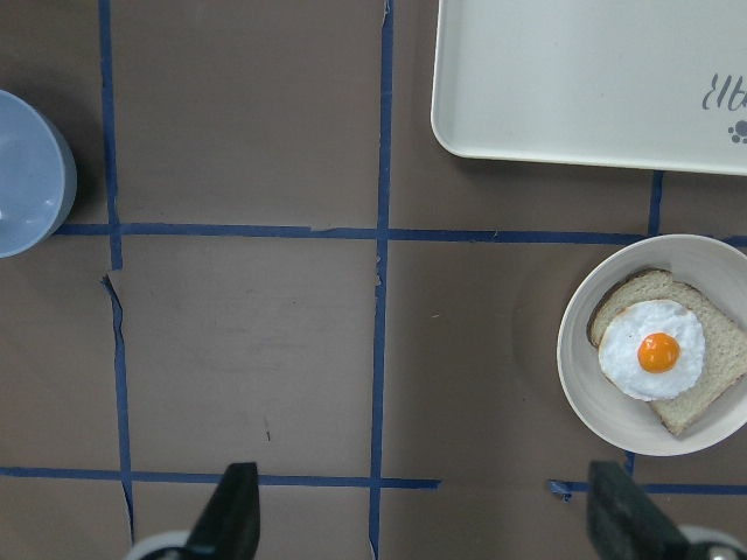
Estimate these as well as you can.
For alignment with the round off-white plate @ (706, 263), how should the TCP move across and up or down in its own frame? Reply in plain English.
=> Needs 0.273 m right and 0.039 m up to point at the round off-white plate.
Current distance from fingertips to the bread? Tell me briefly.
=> It measures 0.433 m.
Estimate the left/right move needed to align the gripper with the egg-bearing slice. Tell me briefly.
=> It comes to 0.221 m right.
